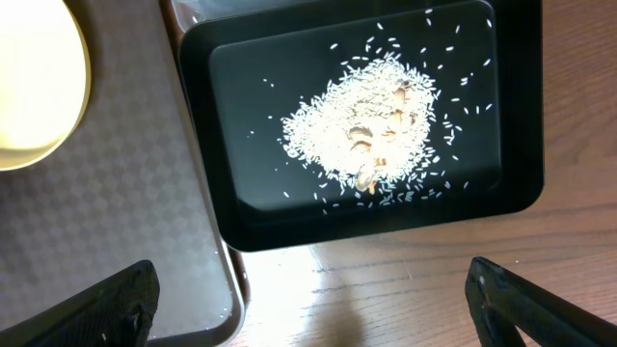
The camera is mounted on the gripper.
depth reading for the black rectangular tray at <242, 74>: 27.6 centimeters
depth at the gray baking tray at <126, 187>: 29.9 centimeters
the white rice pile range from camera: 28.4 centimeters
